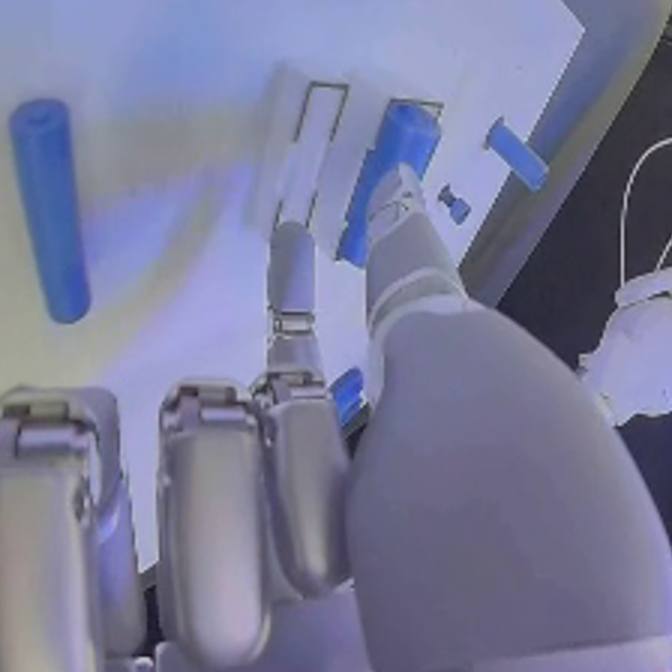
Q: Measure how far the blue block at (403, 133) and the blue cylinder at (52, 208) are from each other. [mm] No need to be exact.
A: 119 millimetres.
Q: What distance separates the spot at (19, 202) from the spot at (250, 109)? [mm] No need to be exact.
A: 73 millimetres.
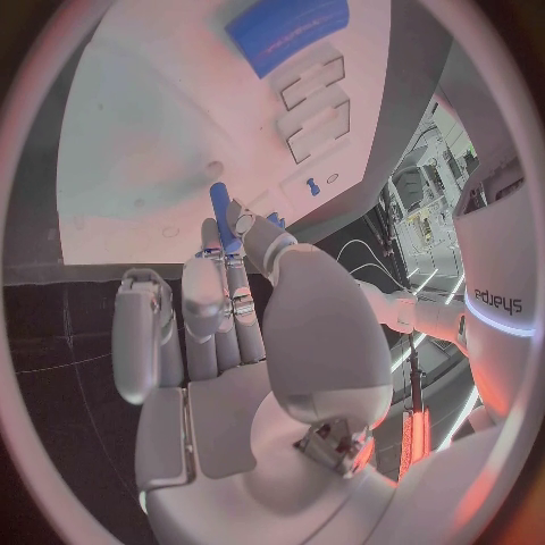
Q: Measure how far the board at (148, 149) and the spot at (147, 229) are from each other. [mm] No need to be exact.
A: 100 millimetres.
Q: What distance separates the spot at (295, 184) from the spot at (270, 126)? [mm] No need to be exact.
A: 104 millimetres.
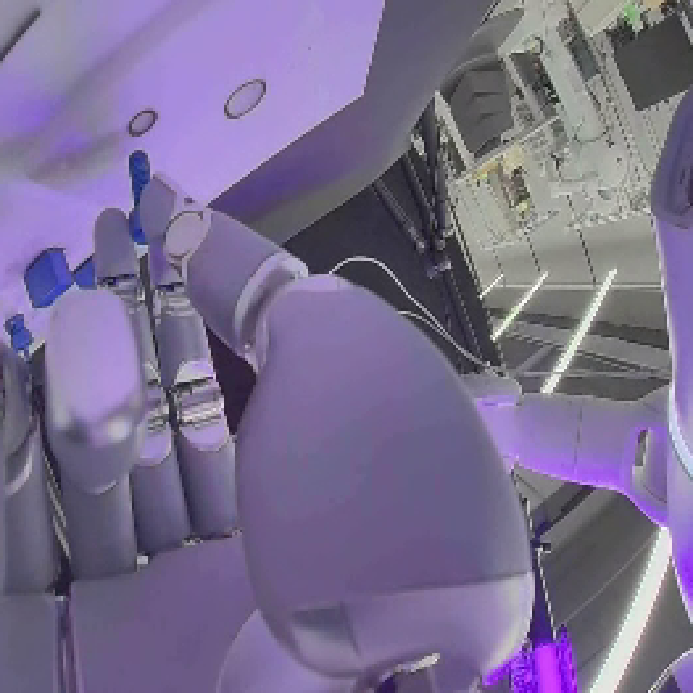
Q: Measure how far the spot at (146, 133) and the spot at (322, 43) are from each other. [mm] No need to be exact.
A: 92 millimetres.
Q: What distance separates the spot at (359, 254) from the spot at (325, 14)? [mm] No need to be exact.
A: 571 millimetres.
